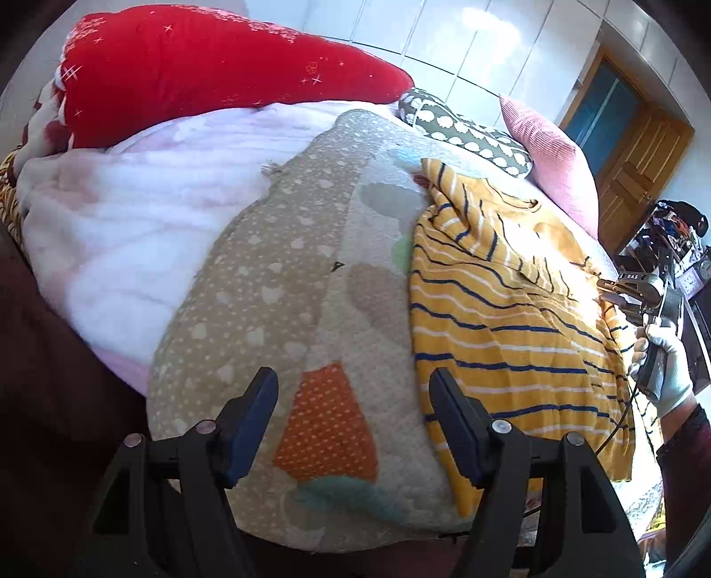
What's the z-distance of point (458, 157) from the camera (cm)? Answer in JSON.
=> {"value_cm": 51.3}
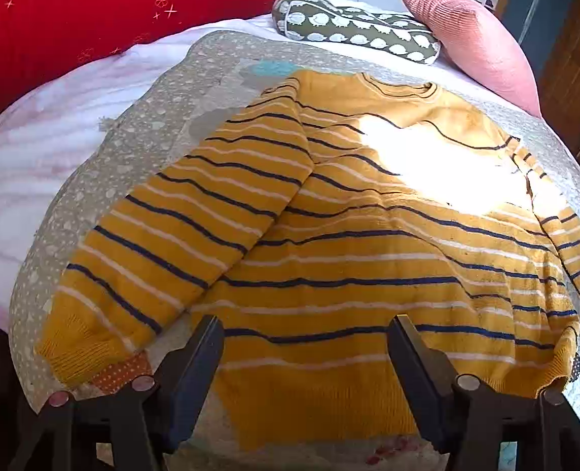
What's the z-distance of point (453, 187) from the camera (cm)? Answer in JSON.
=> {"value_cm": 32.3}
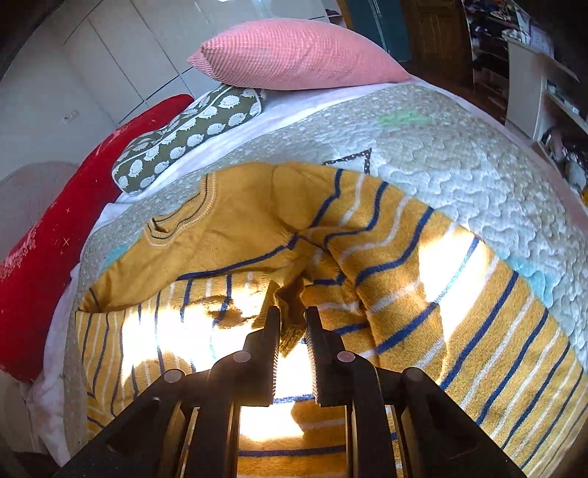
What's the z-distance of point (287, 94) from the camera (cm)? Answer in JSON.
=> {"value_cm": 45.4}
